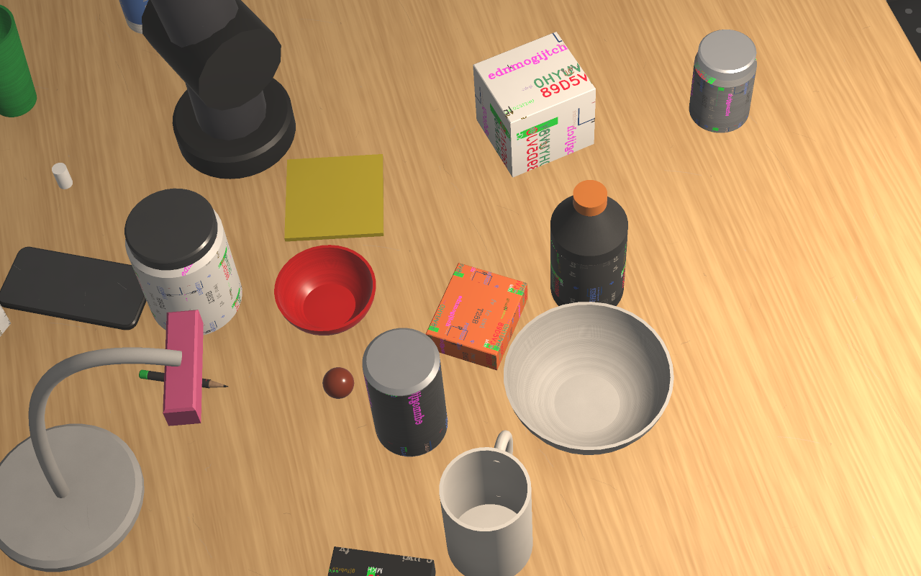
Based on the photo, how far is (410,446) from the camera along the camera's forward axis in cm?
137.2

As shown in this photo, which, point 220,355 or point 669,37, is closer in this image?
point 220,355

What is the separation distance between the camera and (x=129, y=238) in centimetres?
138.1

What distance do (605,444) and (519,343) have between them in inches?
4.63

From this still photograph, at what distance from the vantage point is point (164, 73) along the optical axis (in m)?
1.653

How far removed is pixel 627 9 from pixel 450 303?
0.430 metres

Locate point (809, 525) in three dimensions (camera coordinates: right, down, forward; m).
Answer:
(0.301, 0.205, 1.338)

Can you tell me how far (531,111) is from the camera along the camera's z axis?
4.880 feet

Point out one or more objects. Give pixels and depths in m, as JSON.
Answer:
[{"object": "can", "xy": [406, 391], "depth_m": 1.292}, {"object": "bowl", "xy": [588, 377], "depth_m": 1.423}]

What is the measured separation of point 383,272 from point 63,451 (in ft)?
1.124

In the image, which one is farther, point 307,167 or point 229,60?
point 307,167

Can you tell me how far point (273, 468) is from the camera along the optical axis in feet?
4.574

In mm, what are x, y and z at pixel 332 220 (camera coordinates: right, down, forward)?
(-127, -66, 1531)

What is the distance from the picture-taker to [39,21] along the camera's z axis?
170.3cm

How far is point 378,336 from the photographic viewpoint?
1.322m

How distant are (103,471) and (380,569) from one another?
27.2cm

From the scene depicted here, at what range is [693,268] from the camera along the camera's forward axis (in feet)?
4.875

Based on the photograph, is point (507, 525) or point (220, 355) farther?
point (220, 355)
